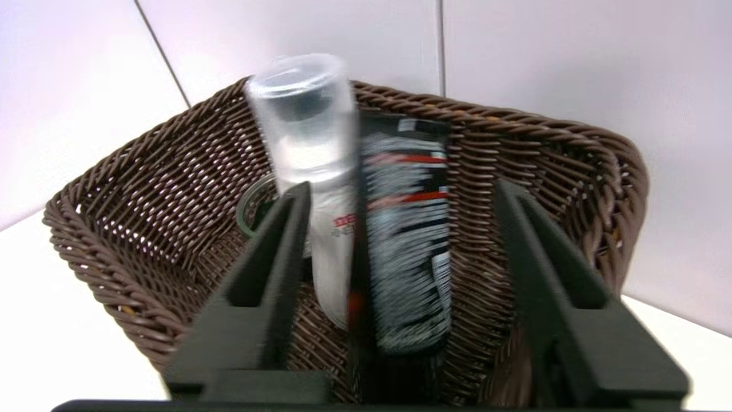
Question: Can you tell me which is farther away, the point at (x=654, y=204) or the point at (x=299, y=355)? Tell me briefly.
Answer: The point at (x=299, y=355) is further away.

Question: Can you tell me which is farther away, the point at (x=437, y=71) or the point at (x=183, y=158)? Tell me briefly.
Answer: The point at (x=183, y=158) is further away.

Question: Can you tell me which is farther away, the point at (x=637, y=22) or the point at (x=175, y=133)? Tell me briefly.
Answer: The point at (x=175, y=133) is further away.

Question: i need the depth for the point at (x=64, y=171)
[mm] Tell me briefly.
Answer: 423mm.

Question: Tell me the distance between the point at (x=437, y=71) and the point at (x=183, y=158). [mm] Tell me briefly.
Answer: approx 199mm

